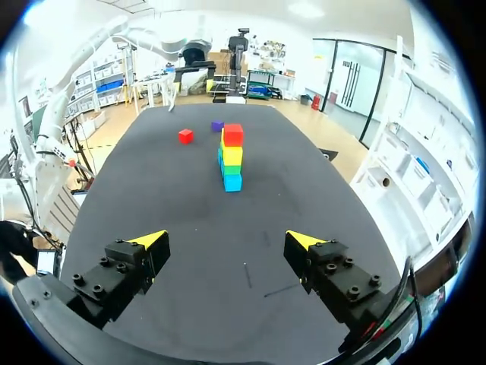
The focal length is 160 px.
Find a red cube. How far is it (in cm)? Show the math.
Pixel: (233, 137)
Edges: (223, 135), (243, 135)
Size in pixels = 243 - 223 = 20 px
Physical size ≈ 3.3 cm
Distance = focal length · physical size / size in pixels = 160 · 3.3 / 20 = 26.4 cm
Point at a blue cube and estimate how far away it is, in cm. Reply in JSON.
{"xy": [233, 182], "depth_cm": 30.5}
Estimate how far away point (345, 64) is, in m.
2.456
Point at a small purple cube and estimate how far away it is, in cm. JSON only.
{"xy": [216, 125], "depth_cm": 49.8}
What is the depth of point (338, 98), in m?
3.158
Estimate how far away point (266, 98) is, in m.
3.645
